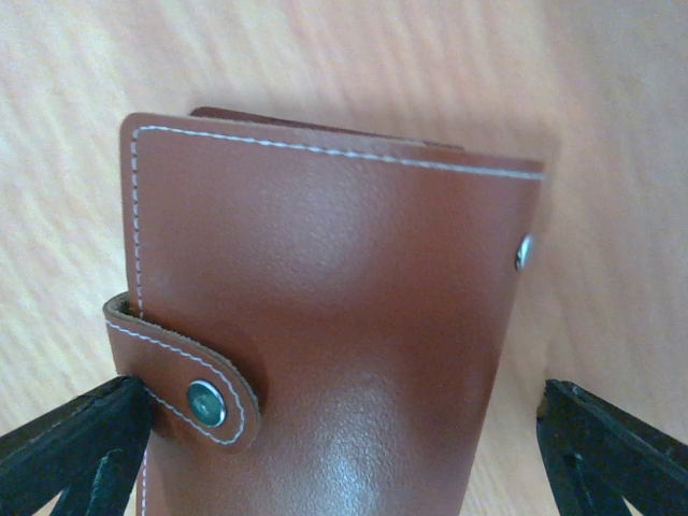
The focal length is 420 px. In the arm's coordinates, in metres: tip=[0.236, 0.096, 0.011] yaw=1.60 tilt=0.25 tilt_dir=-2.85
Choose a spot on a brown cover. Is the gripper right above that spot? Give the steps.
Brown cover: at (333, 263)
Going straight down, the gripper lands at: (343, 403)
Error right in the picture ~ 0.000 m
Error up in the picture ~ 0.036 m
Picture right, in the arm's axes = (cos(yaw), sin(yaw)) = (cos(1.60), sin(1.60)) = (-0.029, 1.000)
Picture up, in the arm's axes = (-sin(yaw), cos(yaw)) = (-1.000, -0.029)
Move = error right * picture right + error up * picture up = 0.000 * (-0.029, 1.000) + 0.036 * (-1.000, -0.029) = (-0.036, -0.001) m
Goal = tip + move = (0.236, 0.096) + (-0.036, -0.001) = (0.200, 0.095) m
Distance to move = sqrt((-0.036)**2 + (-0.001)**2) = 0.036 m
Lined up (within 0.02 m)? 0.036 >= 0.02, so no
